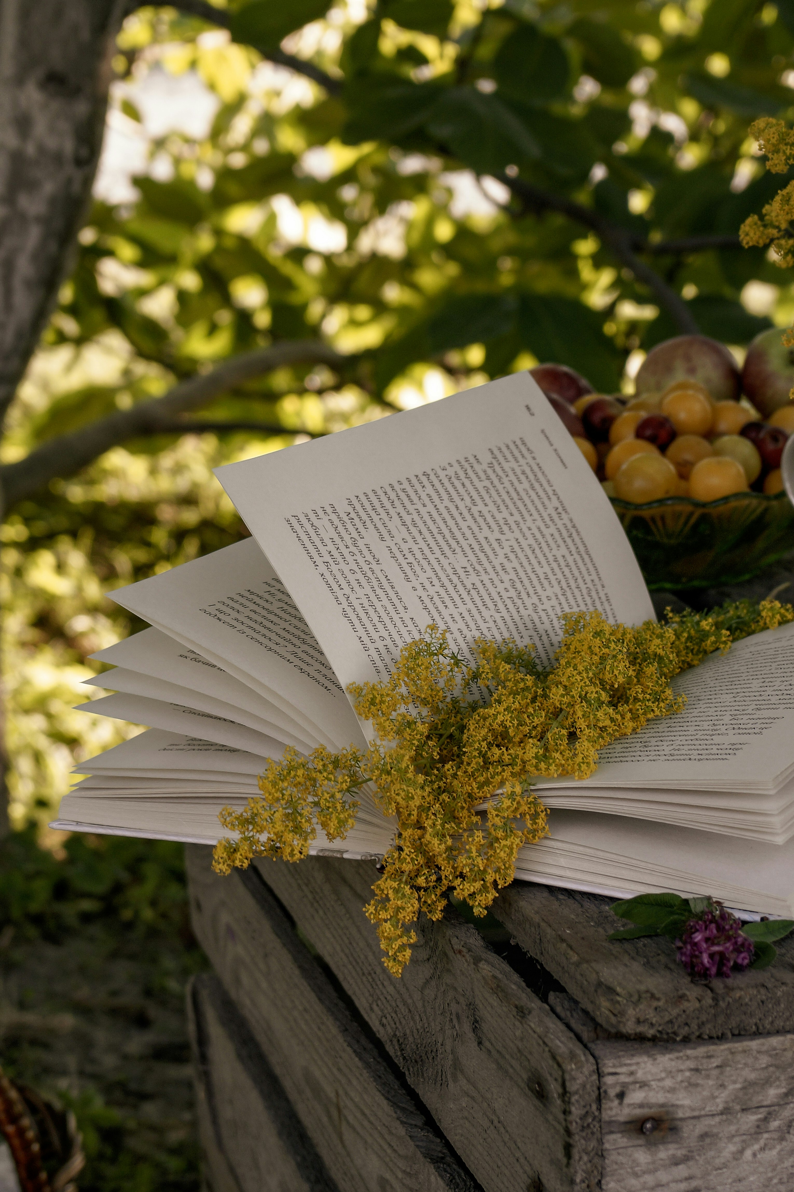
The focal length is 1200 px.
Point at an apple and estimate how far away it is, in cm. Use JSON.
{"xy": [690, 367], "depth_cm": 72.4}
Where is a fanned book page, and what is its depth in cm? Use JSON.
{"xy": [441, 531], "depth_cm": 49.1}
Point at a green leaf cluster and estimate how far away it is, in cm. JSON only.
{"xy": [690, 908], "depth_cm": 39.5}
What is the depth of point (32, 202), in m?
0.866
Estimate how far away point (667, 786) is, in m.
0.406
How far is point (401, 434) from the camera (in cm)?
50.9
